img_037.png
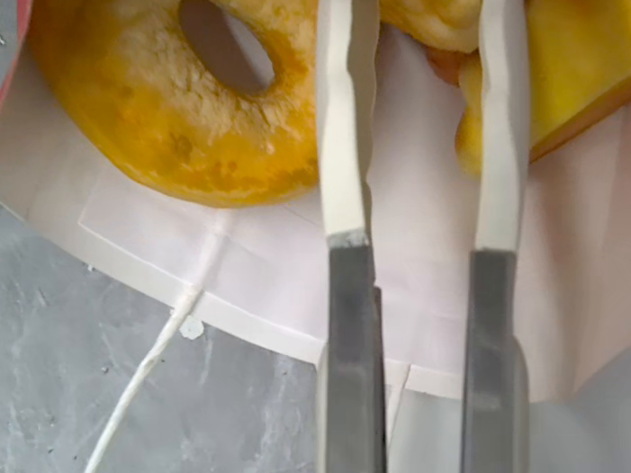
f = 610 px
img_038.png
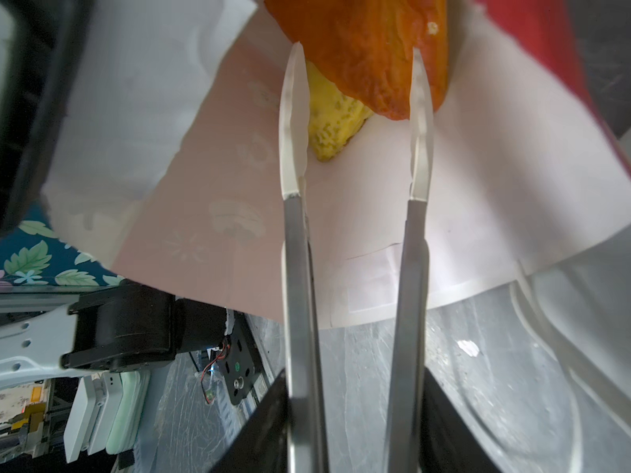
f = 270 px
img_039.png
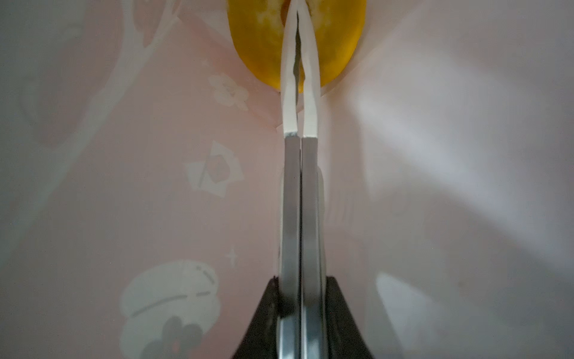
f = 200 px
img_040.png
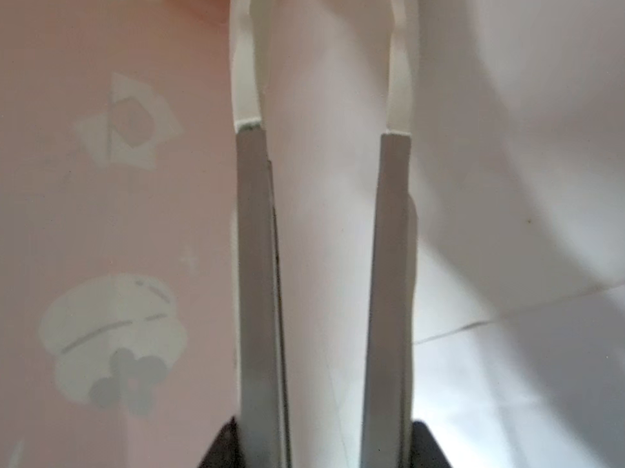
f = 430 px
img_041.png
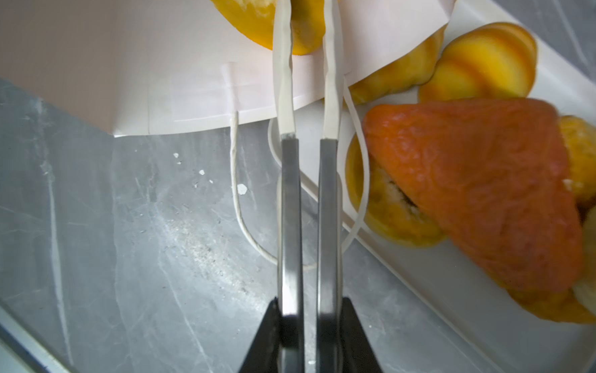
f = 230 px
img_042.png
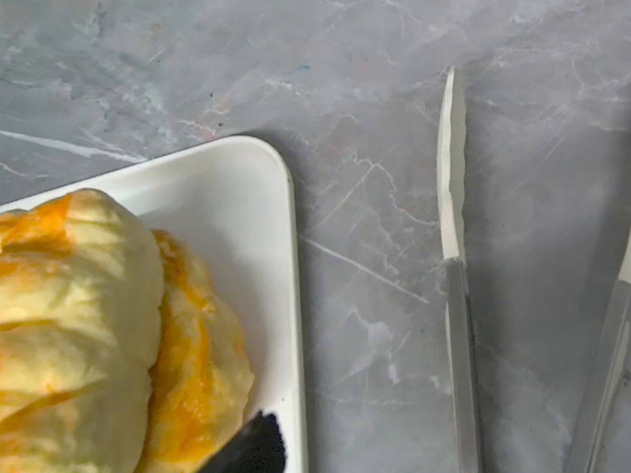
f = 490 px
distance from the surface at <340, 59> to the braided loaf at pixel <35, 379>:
0.19 m
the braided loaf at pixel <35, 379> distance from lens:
0.18 m
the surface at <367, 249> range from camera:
0.24 m
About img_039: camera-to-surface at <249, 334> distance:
0.06 m
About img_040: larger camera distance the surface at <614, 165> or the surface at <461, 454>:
the surface at <461, 454>
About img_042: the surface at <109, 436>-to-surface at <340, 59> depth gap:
0.10 m
